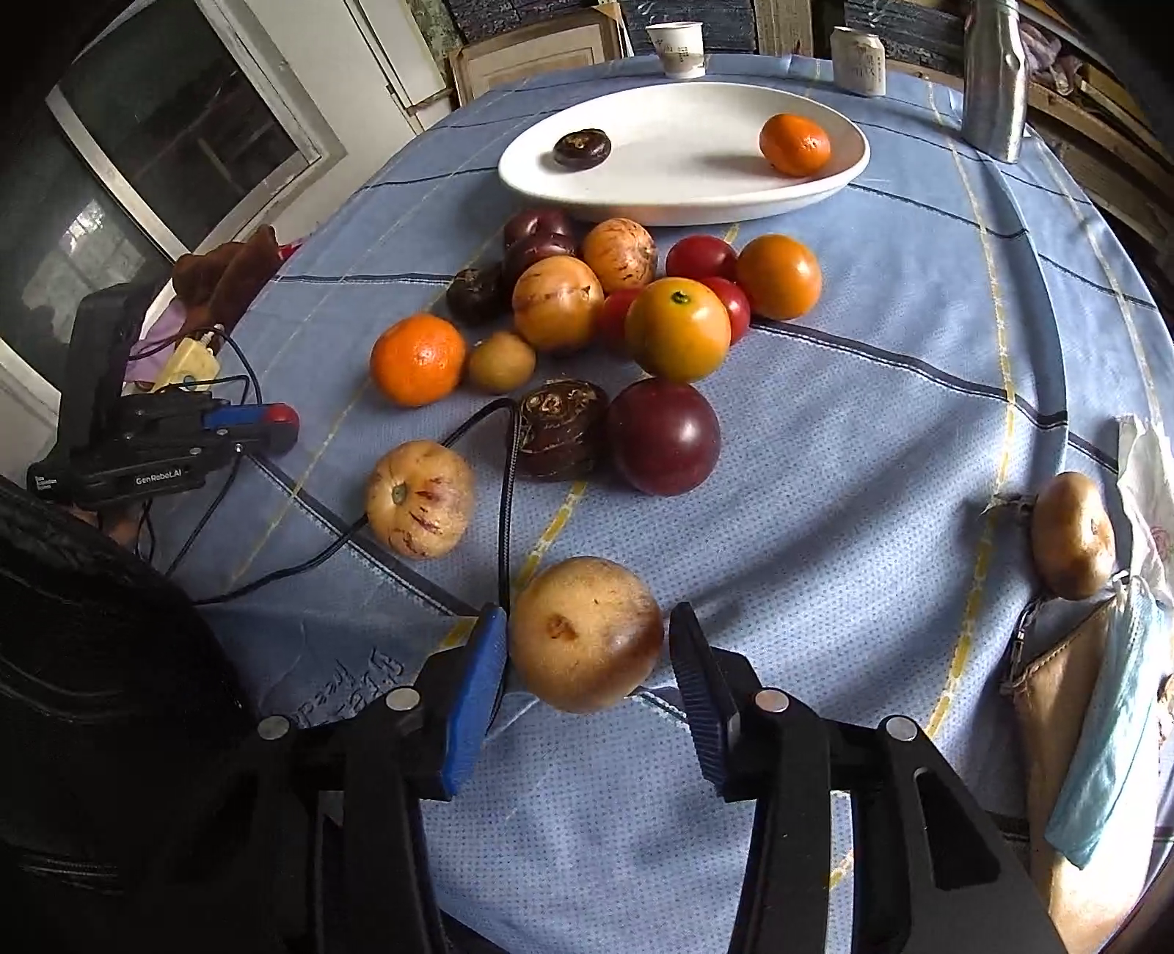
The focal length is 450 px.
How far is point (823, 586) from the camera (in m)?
0.127
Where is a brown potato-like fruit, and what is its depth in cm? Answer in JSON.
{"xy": [585, 624], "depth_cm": 10.9}
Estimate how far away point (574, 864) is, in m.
0.108
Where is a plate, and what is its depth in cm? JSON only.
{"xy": [687, 160], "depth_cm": 24.6}
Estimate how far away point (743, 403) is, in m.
0.167
